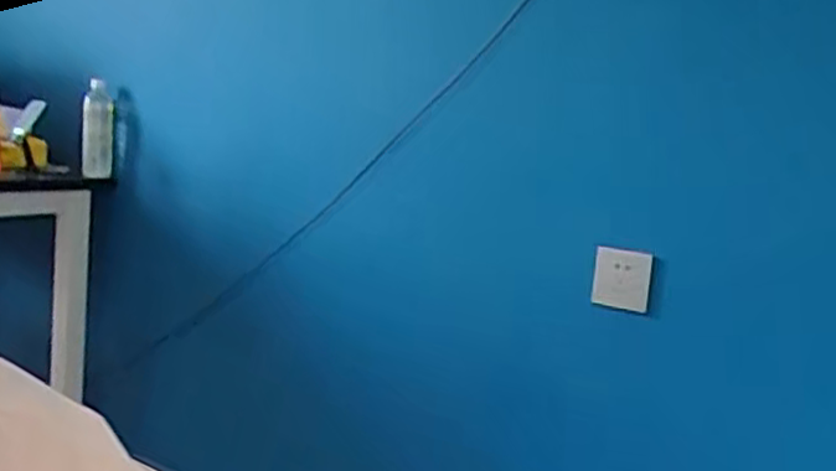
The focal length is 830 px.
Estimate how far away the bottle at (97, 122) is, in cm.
178.5
